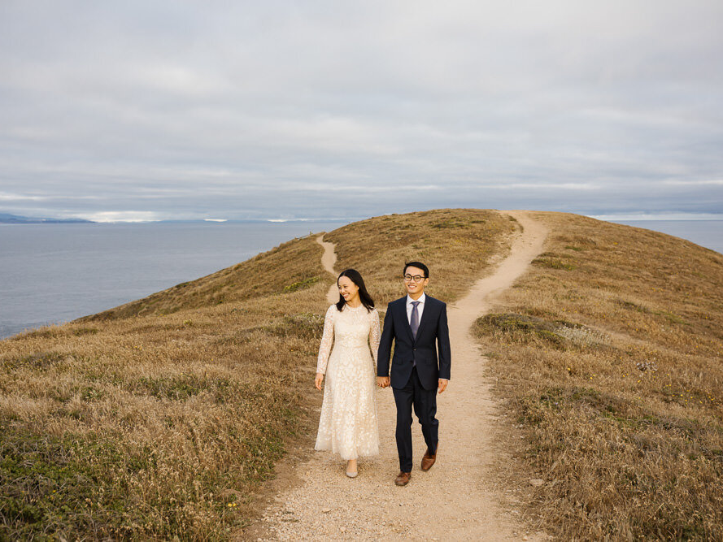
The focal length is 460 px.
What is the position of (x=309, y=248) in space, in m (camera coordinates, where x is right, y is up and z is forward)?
(-5.56, 2.42, 48.88)

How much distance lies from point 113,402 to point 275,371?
12.4 feet

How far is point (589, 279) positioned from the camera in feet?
95.5

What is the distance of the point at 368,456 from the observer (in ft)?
23.2

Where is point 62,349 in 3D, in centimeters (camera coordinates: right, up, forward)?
(-753, -197, 1146)

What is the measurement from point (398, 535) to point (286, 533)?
1282 millimetres

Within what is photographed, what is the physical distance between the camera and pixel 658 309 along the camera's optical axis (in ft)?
75.7

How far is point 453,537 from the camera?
527 centimetres

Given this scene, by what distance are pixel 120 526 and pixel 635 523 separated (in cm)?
551

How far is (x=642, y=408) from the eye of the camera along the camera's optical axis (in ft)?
29.3

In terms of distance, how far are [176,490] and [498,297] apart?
19878 mm

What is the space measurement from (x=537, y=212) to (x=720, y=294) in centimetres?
2862

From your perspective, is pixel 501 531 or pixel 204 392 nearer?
pixel 501 531

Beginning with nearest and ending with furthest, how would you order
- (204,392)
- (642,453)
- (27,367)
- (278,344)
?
(642,453) < (204,392) < (27,367) < (278,344)

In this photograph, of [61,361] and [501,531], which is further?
[61,361]

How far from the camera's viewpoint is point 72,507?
4.70m

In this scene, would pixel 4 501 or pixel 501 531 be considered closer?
pixel 4 501

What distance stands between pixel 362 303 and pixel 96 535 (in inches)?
154

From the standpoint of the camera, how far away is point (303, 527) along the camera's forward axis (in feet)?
17.6

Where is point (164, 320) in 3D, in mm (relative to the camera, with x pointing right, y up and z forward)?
(-8051, -2034, 18673)

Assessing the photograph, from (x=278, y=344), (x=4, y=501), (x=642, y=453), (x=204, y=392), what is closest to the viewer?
(x=4, y=501)

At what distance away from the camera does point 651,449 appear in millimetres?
6748

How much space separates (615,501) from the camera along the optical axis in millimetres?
5507
